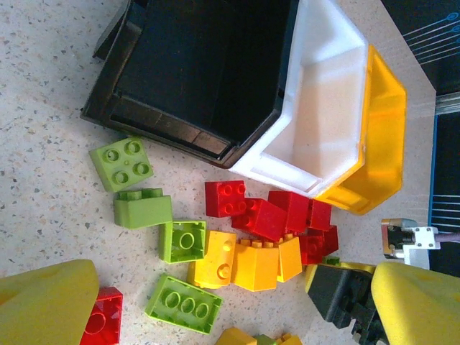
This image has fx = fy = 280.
- Is the yellow brick at column 254, row 272 beyond where the jaws end up after a 0.07 m advance along their pointing direction?
- Yes.
- how far ahead along the gripper direction is the green brick at column 177, row 303
Answer in a sentence.
- The approach depth from the fingertips to the green brick at column 177, row 303 is about 0.082 m.
- Vertically, in the tool's frame, how far is it from the tool tip's line to the green brick at column 177, row 303? Answer in a sentence.
- In the gripper frame, the vertical correction needed to align with the green brick at column 177, row 303 is 0.122 m down.
- What lateral correction lines the TCP up with the yellow brick at column 254, row 272? Answer in a sentence.
- The sideways correction needed to align the end effector with the yellow brick at column 254, row 272 is 0.019 m right.
- Before grasping the green brick at column 177, row 303, should you move the gripper right?
- No.
